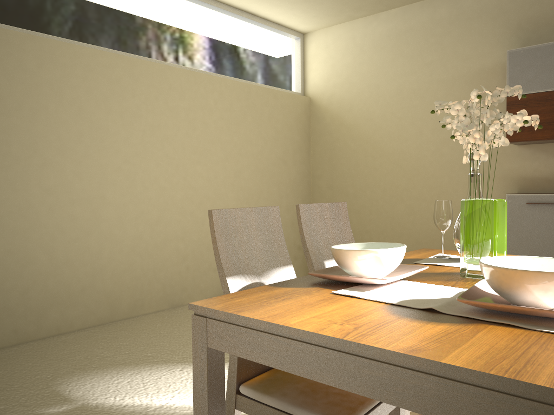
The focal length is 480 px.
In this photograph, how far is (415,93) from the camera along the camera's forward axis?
16.4 ft

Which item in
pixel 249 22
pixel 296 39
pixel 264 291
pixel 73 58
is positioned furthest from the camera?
pixel 296 39

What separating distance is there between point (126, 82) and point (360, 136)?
8.68 ft

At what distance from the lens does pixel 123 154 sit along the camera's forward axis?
398 cm

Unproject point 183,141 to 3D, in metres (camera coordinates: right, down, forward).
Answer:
(-0.87, -0.62, 4.45)

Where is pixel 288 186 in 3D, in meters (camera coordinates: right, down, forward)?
(0.14, -0.25, 5.61)

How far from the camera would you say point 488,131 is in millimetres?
1459

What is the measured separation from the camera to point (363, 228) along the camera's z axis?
18.0ft

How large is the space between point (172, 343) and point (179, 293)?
110 centimetres

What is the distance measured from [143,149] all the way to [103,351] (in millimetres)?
1721

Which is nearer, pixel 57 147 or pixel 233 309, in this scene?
pixel 233 309

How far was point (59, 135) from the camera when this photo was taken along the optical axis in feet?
11.8

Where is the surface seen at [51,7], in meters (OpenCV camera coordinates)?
(-1.71, -1.52, 3.64)

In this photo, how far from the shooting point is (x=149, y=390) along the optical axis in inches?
102

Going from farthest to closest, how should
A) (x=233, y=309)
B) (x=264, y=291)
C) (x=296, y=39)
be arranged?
(x=296, y=39)
(x=264, y=291)
(x=233, y=309)

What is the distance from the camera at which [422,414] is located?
826 millimetres

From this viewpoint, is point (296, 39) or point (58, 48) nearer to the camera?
point (58, 48)

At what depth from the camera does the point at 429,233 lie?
16.3 ft

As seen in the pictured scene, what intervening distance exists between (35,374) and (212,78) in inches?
119

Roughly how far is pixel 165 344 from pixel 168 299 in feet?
3.35

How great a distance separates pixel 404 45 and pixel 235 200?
2423mm

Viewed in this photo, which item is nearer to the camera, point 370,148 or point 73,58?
point 73,58

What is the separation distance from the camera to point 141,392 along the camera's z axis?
2574mm
